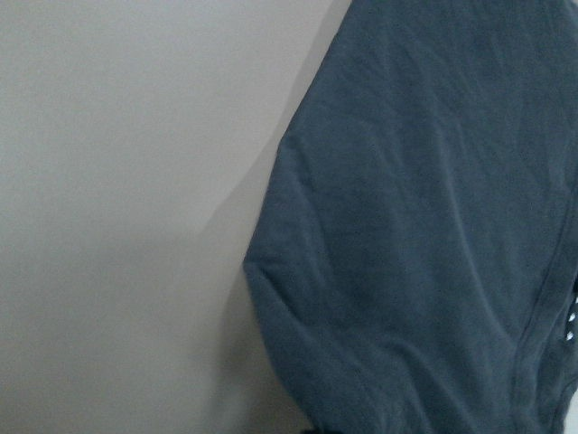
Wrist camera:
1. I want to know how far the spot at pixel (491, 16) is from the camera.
About 12.8 inches.
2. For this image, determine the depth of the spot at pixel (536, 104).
About 13.8 inches.
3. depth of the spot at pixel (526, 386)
About 11.9 inches.
